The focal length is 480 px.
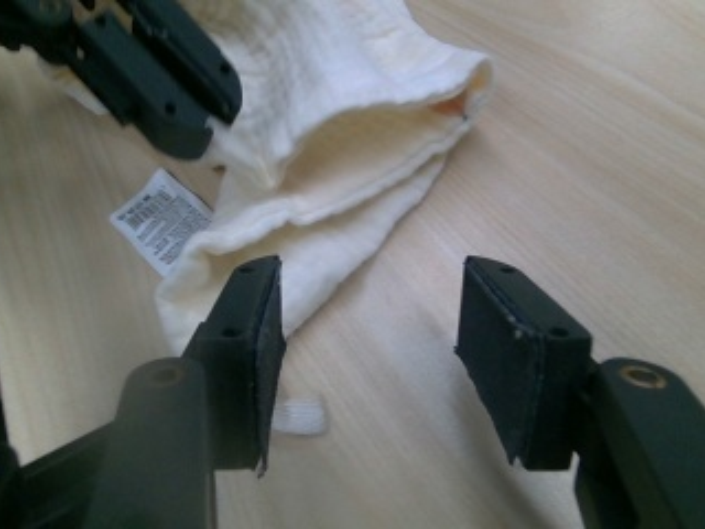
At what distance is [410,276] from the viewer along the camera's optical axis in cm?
14.2

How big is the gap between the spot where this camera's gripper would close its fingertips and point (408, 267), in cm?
3.4

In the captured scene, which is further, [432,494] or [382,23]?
[382,23]

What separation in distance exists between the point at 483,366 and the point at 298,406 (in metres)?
0.06

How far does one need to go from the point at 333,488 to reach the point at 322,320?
0.148 ft

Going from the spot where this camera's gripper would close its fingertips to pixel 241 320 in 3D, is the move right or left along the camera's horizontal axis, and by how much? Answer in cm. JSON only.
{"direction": "left", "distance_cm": 2.0}

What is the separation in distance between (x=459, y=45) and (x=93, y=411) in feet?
0.60

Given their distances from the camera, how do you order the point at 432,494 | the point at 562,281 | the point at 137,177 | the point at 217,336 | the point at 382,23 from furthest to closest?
the point at 137,177 → the point at 382,23 → the point at 562,281 → the point at 432,494 → the point at 217,336

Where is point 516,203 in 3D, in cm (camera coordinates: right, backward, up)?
(5.0, -14.7, 1.8)

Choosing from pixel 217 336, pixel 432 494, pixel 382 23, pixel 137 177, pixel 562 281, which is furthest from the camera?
pixel 137 177

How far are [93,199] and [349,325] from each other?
0.12m

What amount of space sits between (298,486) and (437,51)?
0.13 m

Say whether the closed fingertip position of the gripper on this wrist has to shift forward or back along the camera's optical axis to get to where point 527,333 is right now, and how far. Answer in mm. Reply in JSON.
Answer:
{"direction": "back", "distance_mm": 42}

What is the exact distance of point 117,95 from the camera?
125 millimetres

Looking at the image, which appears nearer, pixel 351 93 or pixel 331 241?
pixel 351 93

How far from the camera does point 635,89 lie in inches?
6.36

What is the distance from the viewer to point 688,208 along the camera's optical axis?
137 millimetres

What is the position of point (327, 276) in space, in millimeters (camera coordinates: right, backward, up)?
(-7, -137, -3)

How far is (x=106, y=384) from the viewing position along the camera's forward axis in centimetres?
14.3

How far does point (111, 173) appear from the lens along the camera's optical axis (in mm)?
193

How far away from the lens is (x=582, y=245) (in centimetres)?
13.7

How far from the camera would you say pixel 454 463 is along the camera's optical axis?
11.4 cm

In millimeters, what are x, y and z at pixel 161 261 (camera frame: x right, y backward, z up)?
(-66, -164, 1)

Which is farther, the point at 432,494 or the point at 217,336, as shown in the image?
the point at 432,494

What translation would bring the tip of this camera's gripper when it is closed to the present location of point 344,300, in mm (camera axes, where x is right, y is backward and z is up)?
(-6, -29, -4)

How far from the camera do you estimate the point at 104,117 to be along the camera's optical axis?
0.699 feet
